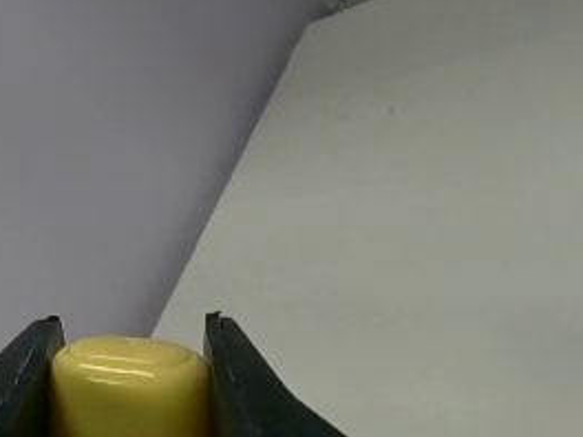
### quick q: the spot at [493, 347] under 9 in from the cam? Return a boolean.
False

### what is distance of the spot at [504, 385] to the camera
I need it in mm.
419 mm.

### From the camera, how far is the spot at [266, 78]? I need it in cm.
82.4 cm.

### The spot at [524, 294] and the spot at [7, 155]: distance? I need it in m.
0.419 m.

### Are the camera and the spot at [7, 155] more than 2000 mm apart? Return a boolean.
False

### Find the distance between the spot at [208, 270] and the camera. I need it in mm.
705 mm.

